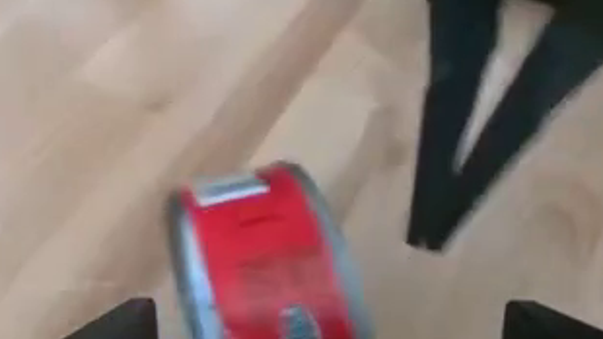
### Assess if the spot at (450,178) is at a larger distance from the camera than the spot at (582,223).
no

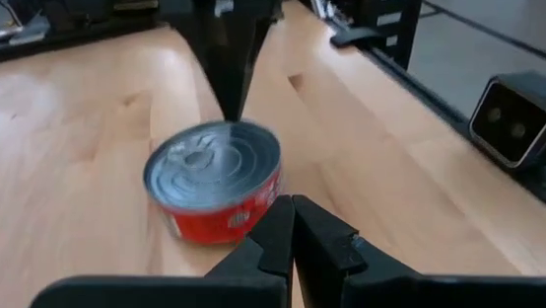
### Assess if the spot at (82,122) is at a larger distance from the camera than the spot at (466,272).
yes

